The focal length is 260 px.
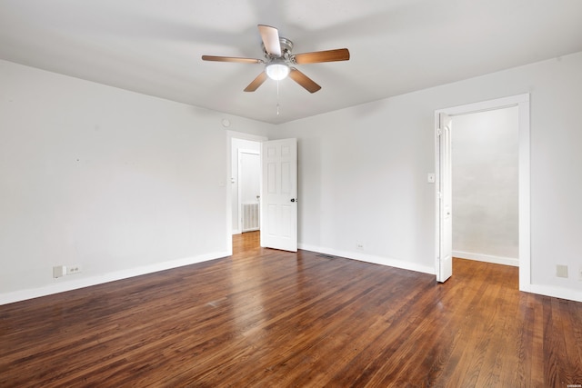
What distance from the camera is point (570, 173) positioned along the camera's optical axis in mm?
2801

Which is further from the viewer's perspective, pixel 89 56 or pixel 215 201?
pixel 215 201

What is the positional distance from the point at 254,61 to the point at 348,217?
3.07 meters

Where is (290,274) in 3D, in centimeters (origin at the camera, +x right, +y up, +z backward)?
(-1, -114, -371)

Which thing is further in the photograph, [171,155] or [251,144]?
[251,144]

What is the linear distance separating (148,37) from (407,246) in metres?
4.05

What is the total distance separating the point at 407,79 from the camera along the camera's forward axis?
3.33 m

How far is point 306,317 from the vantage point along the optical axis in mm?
2490

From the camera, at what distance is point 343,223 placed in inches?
183

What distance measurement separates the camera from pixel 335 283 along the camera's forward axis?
11.0ft

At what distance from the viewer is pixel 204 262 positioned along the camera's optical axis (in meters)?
4.41

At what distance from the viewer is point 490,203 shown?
432 centimetres

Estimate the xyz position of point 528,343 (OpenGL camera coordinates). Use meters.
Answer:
(1.85, -1.17, -2.05)

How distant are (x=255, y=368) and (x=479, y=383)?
1.43 meters

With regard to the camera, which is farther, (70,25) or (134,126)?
(134,126)

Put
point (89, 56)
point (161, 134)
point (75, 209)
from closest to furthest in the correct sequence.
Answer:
point (89, 56) < point (75, 209) < point (161, 134)

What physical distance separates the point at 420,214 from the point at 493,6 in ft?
8.23

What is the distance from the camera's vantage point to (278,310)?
264cm

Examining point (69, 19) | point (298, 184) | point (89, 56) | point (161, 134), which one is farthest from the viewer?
point (298, 184)

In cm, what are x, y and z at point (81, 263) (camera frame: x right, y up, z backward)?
(-262, -88, -329)

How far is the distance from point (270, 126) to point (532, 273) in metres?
4.76

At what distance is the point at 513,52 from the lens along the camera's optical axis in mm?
2686

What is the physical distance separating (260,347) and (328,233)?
9.91 ft
